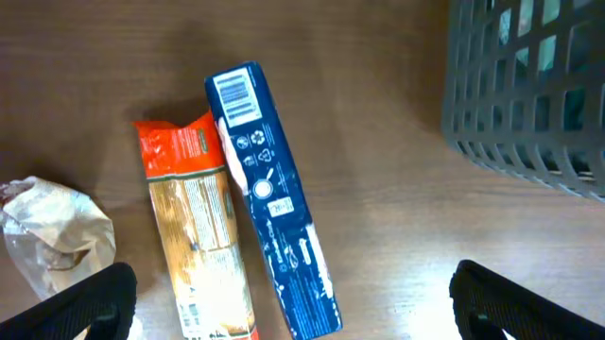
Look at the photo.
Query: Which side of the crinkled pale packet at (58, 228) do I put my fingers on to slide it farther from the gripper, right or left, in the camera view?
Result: right
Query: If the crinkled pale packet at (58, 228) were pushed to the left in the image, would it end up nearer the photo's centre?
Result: no
